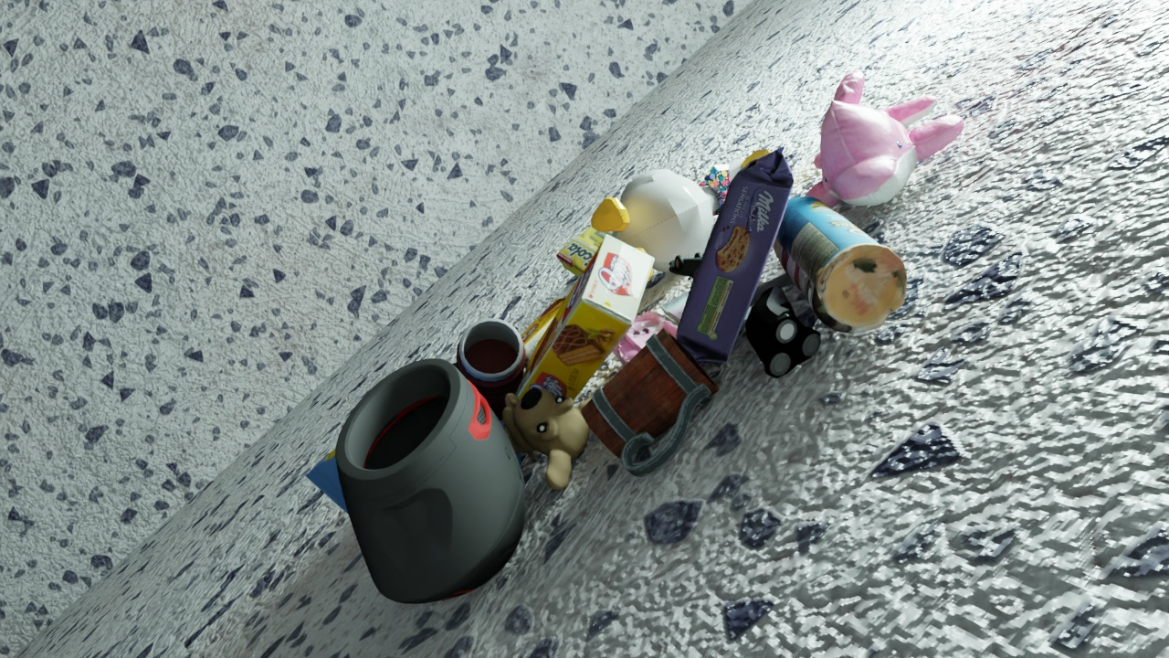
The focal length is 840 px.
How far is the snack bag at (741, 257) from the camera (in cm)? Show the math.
Edge pixels: (778, 150), (699, 361)
Actual size across the view ≈ 21.3 cm
Apparent size = sqrt((778 - 699)^2 + (361 - 150)^2) = 225 px
Distance from the camera = focal length * actual size / apparent size = 840 * 21.3 / 225 = 79.5 cm
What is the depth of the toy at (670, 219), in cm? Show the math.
Edge pixels: (591, 226), (770, 152)
Actual size across the view ≈ 26.9 cm
Apparent size = sqrt((770 - 591)^2 + (226 - 152)^2) = 194 px
Distance from the camera = focal length * actual size / apparent size = 840 * 26.9 / 194 = 116.5 cm
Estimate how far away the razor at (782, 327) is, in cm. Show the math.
Edge pixels: (759, 295), (811, 357)
Actual size across the view ≈ 7.5 cm
Apparent size = sqrt((811 - 759)^2 + (357 - 295)^2) = 81 px
Distance from the camera = focal length * actual size / apparent size = 840 * 7.5 / 81 = 77.8 cm
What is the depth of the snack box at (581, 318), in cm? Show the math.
Edge pixels: (637, 248), (551, 394)
Actual size across the view ≈ 19.5 cm
Apparent size = sqrt((637 - 551)^2 + (394 - 248)^2) = 169 px
Distance from the camera = focal length * actual size / apparent size = 840 * 19.5 / 169 = 96.9 cm
